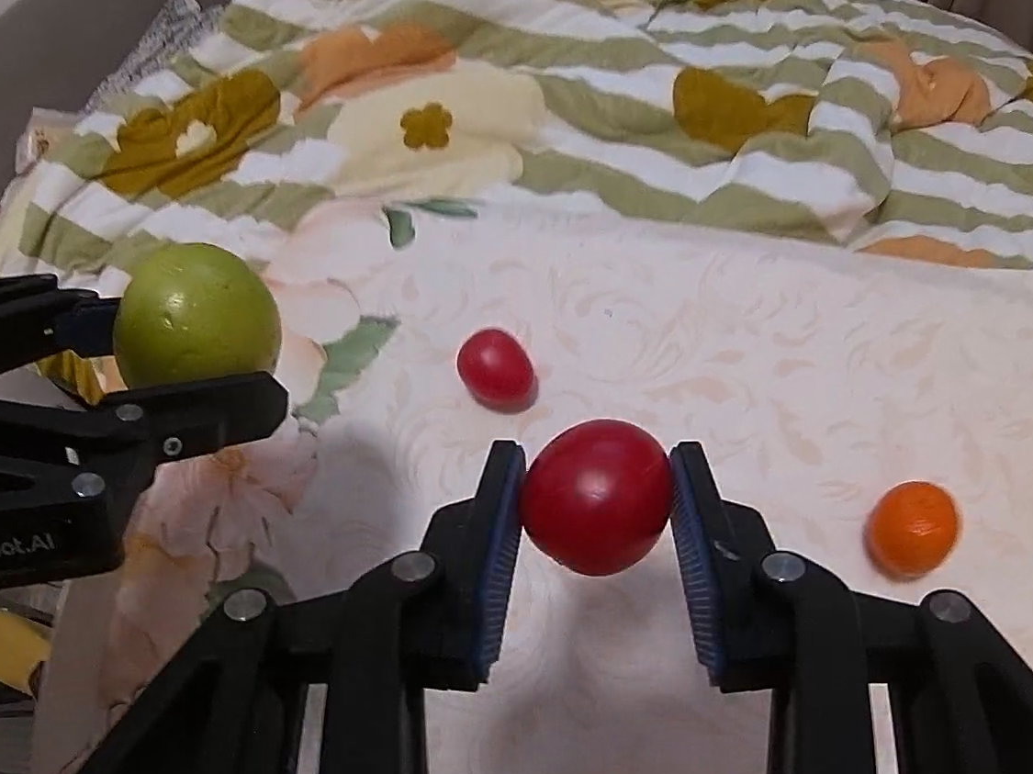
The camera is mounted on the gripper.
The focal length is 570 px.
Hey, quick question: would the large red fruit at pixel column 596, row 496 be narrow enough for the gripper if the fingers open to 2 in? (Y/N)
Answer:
Y
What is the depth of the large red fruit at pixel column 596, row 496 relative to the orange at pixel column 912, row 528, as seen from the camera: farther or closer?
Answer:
closer
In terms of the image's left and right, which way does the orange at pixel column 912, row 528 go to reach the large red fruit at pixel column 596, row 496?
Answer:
left
